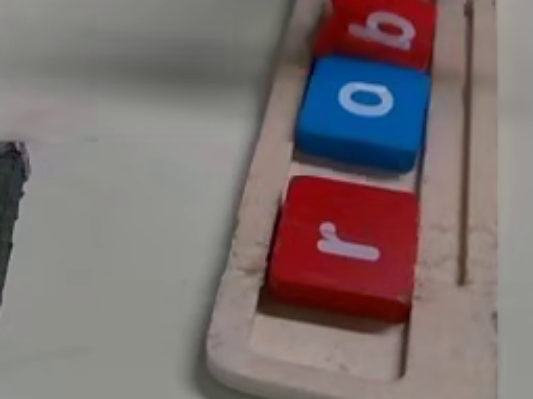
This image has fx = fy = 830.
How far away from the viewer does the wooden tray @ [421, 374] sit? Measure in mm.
183 millimeters, roughly.
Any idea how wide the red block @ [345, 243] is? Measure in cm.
About 3.3 centimeters across.
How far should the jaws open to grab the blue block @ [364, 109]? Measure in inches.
The blue block @ [364, 109]: about 1.3 inches.
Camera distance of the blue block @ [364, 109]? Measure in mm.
Roughly 228 millimeters.
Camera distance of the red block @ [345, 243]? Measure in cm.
It's 19.8 centimeters away.
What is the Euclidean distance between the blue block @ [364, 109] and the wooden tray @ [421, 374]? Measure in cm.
I get 7.5 centimeters.
